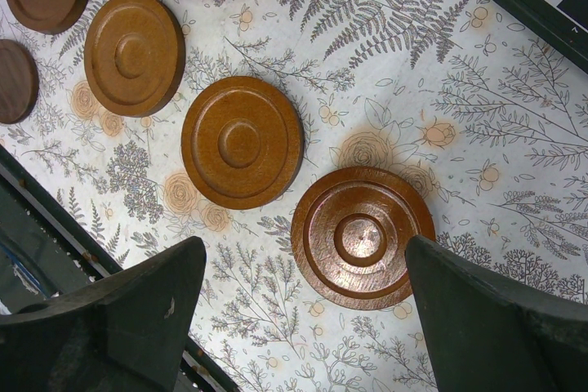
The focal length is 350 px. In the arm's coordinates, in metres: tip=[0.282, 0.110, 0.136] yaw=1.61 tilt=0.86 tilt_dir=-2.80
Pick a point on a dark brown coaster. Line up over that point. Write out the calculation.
Dark brown coaster: pixel (363, 211)
Going straight down, the gripper lands at: (360, 214)
Error right in the picture: about 0.002 m
Error up in the picture: about 0.002 m
Picture right, in the arm's axes = (cos(yaw), sin(yaw)) = (cos(1.61), sin(1.61)) = (-0.039, 0.999)
Picture up, in the arm's axes = (-sin(yaw), cos(yaw)) = (-0.999, -0.039)
Move = error right * picture right + error up * picture up = 0.002 * (-0.039, 0.999) + 0.002 * (-0.999, -0.039) = (-0.002, 0.002) m
Goal = tip + move = (0.282, 0.110) + (-0.002, 0.002) = (0.280, 0.112) m
Distance to move = sqrt((-0.002)^2 + 0.002^2) = 0.003 m
Lined up before the move (within 0.02 m)? 0.003 < 0.02, so yes
